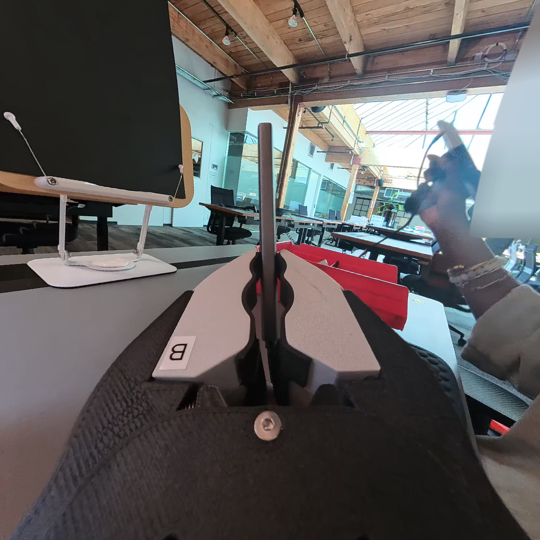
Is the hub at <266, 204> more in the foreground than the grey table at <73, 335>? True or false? True
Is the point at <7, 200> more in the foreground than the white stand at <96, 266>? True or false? False
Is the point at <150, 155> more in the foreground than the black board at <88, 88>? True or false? False
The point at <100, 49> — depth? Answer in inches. Close to 16 inches.
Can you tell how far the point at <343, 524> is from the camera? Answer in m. Approximately 0.04 meters.
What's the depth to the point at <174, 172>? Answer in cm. Roughly 51 centimeters from the viewpoint.
